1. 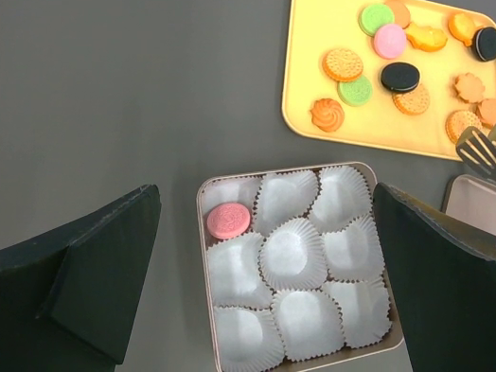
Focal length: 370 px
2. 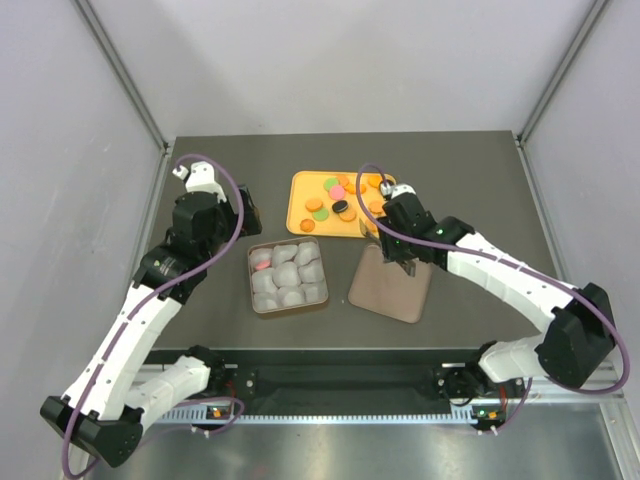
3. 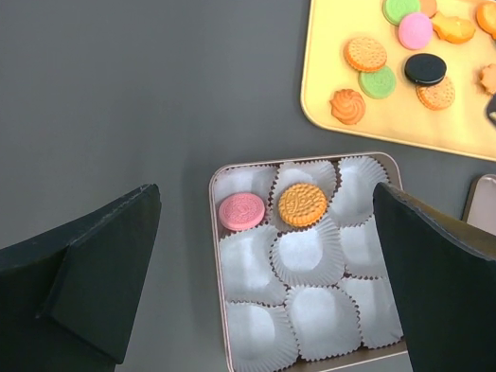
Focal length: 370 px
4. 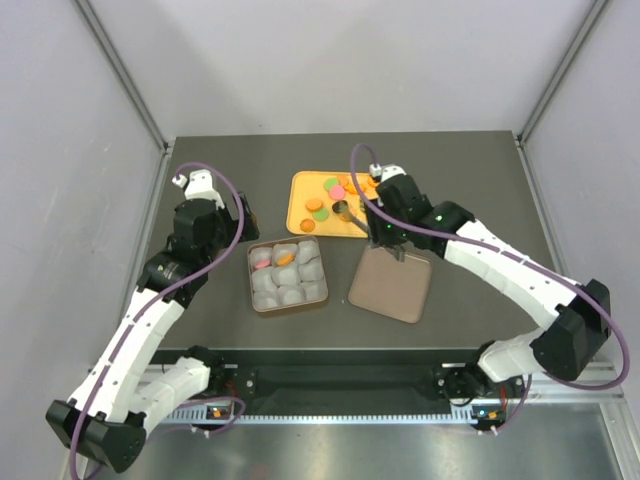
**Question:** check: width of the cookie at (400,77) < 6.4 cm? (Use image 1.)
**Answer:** yep

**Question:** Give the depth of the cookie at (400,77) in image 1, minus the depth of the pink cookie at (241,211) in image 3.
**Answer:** 9.7 cm

